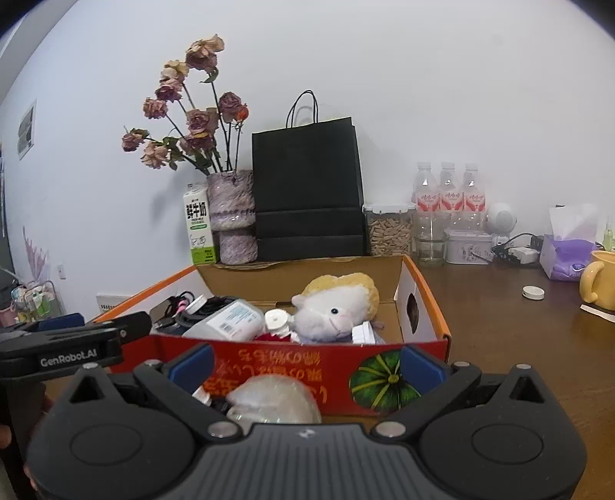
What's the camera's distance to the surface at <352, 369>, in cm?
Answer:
The surface at <352, 369> sits about 19.1 cm away.
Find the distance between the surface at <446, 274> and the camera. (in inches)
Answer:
Approximately 20.5 in.
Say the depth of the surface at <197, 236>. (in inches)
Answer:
Approximately 30.1 in.
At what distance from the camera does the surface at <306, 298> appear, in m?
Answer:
It's 0.296 m away.
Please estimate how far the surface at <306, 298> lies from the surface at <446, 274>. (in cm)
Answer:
They're about 35.6 cm apart.
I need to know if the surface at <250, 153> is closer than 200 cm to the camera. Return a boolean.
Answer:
true
